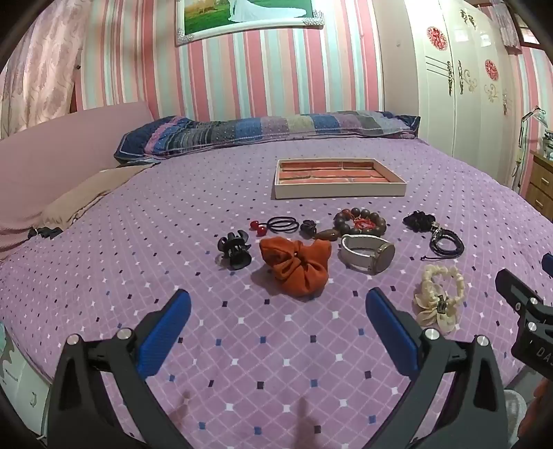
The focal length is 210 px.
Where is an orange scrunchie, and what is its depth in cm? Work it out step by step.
Pixel: (294, 267)
Edge pixels: (266, 265), (328, 269)
Apparent span = √((328 − 266)² + (269 − 265)²) = 62 px
Physical span ≈ 7.7 cm
Depth = focal length × physical span / apparent span = 210 × 7.7 / 62 = 26.1 cm
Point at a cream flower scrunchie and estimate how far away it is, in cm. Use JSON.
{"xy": [439, 296], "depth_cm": 19.6}
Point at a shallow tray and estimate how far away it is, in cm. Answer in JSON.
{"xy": [339, 191], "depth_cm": 47.7}
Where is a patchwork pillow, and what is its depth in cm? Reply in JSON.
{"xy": [262, 133], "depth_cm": 122.1}
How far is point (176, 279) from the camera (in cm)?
27.9
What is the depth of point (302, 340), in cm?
19.9
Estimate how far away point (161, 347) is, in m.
0.069
